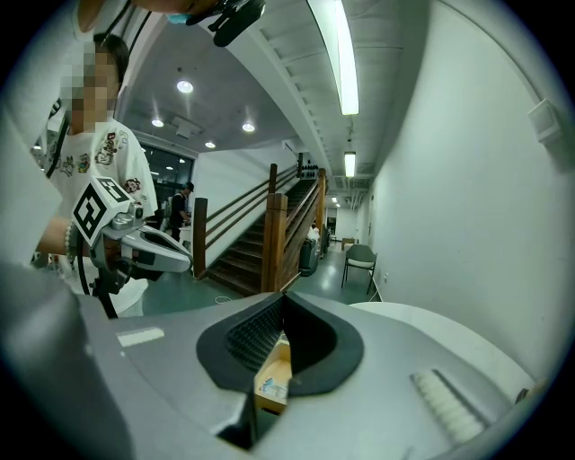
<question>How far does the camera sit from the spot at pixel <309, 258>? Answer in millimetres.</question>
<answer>about 2307 millimetres</answer>
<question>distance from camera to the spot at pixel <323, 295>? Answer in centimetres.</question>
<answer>about 176.4 centimetres</answer>
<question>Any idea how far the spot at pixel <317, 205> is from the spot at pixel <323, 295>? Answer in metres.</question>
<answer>about 1.801 metres</answer>
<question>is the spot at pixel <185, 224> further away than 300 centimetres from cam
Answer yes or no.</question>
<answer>no</answer>
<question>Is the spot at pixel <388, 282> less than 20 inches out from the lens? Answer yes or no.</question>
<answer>no</answer>
